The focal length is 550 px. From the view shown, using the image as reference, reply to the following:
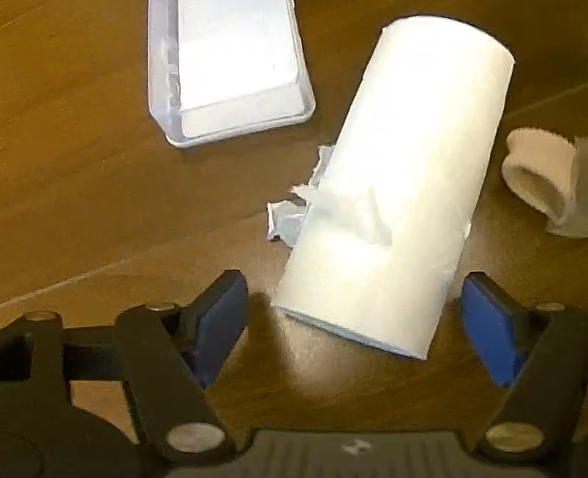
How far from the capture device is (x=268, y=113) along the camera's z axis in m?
0.19

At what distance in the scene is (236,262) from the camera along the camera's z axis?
181 millimetres

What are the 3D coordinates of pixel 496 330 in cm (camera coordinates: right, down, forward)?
(4.2, 2.1, 11.0)

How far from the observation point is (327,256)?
0.14 m

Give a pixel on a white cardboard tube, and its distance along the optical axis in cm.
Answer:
[399,181], 14.1 cm

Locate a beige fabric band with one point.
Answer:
(572, 181)

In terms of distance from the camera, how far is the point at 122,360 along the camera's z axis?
0.09m

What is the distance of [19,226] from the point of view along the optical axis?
19.8 cm

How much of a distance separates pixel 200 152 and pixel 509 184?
109 millimetres

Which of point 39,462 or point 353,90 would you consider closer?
point 39,462

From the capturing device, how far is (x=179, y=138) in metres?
0.20

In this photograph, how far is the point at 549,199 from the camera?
16.0cm

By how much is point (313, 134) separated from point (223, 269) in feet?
0.18

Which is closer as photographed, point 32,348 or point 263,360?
point 32,348

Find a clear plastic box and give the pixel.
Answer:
(224,35)

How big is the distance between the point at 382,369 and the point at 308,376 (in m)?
0.02

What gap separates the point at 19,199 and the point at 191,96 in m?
0.08

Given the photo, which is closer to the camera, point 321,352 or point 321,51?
point 321,352

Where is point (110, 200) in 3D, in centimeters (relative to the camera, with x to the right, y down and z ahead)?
(-6.8, -1.2, 19.4)

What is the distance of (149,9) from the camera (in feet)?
0.69
